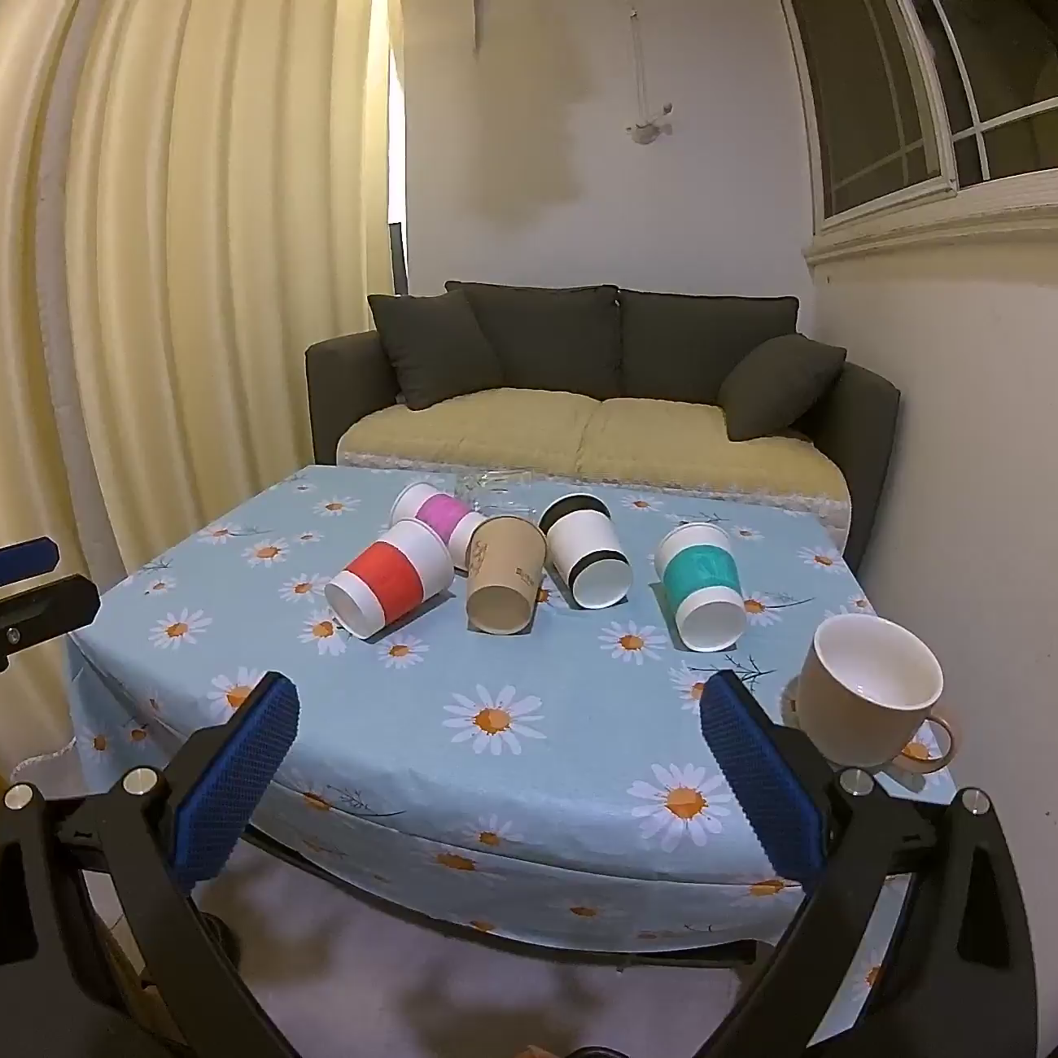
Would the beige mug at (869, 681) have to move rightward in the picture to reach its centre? No
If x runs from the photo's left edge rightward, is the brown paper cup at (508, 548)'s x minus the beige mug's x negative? Yes
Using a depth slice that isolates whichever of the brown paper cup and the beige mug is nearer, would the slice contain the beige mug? Yes
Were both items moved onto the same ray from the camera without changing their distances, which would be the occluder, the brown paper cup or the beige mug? The beige mug
